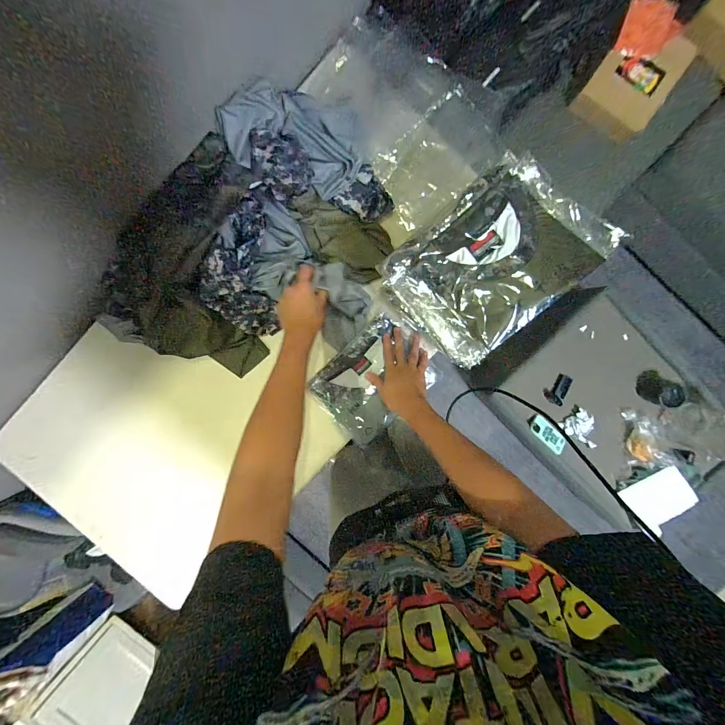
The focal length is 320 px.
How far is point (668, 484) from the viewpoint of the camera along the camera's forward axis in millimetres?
1174

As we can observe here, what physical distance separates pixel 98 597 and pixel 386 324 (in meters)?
1.56

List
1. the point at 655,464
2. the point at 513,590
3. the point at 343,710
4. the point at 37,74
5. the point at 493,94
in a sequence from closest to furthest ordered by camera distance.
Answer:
1. the point at 343,710
2. the point at 513,590
3. the point at 37,74
4. the point at 493,94
5. the point at 655,464

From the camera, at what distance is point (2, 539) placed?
3.411 feet

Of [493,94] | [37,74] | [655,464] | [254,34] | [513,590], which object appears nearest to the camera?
[513,590]

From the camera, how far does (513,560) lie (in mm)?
292

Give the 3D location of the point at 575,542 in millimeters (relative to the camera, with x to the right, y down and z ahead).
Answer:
(219, 185, 325)

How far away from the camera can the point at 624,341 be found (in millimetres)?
1118

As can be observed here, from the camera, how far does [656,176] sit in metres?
1.11

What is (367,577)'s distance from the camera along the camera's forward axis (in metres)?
0.33

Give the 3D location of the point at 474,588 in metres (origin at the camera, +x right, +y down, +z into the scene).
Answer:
(0.108, 0.217, 0.304)

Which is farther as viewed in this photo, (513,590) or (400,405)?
(400,405)

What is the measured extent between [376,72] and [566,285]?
22.94 inches

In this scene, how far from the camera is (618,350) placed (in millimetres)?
1129

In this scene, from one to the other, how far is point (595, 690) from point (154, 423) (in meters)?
1.00

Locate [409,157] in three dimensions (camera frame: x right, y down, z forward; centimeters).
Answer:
(9.6, -42.0, 64.9)

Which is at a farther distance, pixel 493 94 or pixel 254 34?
pixel 493 94

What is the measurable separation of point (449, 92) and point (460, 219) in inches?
15.53

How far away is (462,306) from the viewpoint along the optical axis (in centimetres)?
44.6

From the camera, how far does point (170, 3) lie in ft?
1.73

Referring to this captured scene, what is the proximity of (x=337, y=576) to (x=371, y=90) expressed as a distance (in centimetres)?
84.5

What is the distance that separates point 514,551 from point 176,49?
91.7cm

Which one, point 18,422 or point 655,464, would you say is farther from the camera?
point 655,464
